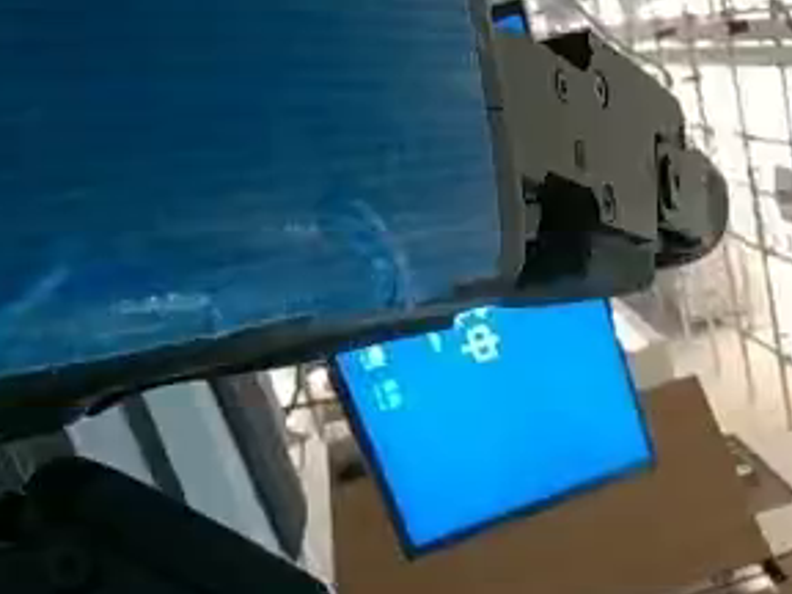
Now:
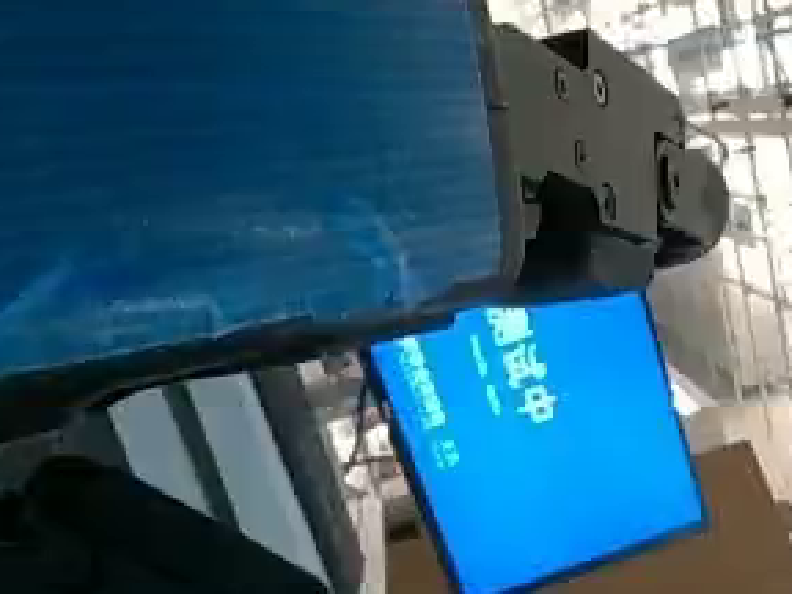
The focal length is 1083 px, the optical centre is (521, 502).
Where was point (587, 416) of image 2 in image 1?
[531, 355]
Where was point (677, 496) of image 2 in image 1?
[624, 433]
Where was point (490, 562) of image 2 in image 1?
[437, 504]
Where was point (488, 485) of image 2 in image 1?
[433, 426]
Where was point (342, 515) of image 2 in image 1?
[286, 466]
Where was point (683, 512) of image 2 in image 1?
[631, 449]
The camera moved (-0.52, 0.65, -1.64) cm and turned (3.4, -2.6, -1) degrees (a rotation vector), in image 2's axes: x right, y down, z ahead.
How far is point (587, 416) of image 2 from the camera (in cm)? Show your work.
Same point in image 1: (531, 355)
Lens distortion: small
Without the rotation = (531, 355) rotated by (-3.4, 2.6, 1) degrees = (582, 420)
Disparity in x = 582 - 587 = -5 px, too small to triangulate
Estimated depth ≈ 141.4 cm
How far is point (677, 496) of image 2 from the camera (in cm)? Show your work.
Same point in image 1: (624, 433)
Lens distortion: small
Without the rotation = (624, 433) rotated by (-3.4, 2.6, 1) degrees = (674, 499)
Disparity in x = 674 - 677 = -3 px, too small to triangulate
Estimated depth ≈ 148.1 cm
